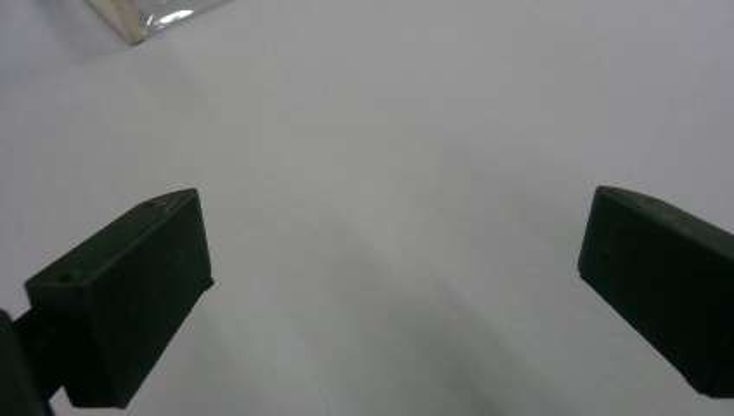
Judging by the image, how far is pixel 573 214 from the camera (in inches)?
6.32

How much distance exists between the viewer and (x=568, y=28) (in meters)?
0.234

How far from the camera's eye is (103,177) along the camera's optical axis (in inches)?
7.62

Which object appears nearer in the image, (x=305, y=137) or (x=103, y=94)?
(x=305, y=137)

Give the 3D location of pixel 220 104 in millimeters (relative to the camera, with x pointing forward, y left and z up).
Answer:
(220, 85, 60)

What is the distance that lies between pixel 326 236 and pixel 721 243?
0.127 meters

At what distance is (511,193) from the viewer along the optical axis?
0.169 m

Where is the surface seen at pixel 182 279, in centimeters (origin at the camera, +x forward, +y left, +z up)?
(7.7, 3.8, -1.5)

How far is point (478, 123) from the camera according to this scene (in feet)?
0.639

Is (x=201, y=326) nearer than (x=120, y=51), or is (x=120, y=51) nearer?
(x=201, y=326)

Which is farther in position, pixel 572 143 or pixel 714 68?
pixel 714 68

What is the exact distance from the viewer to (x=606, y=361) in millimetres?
127

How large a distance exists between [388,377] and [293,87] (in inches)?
6.62

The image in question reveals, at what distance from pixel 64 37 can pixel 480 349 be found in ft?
1.138

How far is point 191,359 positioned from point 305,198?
0.263 ft

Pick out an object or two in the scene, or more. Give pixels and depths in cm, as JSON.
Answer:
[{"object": "bin", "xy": [148, 21], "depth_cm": 27.1}]

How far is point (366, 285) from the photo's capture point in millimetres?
150

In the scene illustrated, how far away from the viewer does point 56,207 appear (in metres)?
0.185
